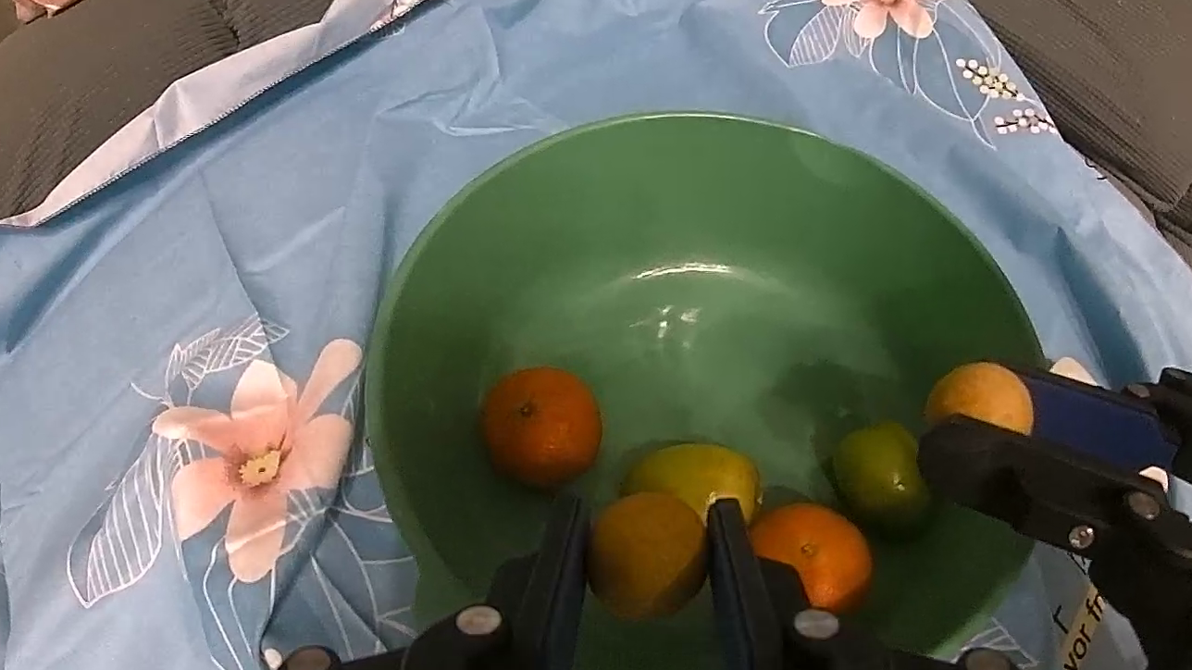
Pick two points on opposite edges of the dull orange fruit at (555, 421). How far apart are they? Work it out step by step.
Real span ≈ 3.9 cm
Endpoints: (487, 447), (597, 406)
Apparent span = √((597 - 487)² + (447 - 406)²) = 117 px
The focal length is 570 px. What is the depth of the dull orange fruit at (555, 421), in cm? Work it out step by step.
Depth = focal length · real span / apparent span = 570 · 3.9 / 117 = 19.0 cm
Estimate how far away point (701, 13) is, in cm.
41.6
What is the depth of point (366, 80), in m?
0.338
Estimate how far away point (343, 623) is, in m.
0.155
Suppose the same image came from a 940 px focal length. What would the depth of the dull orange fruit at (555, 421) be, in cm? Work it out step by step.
Depth = focal length · real span / apparent span = 940 · 3.9 / 117 = 31.3 cm
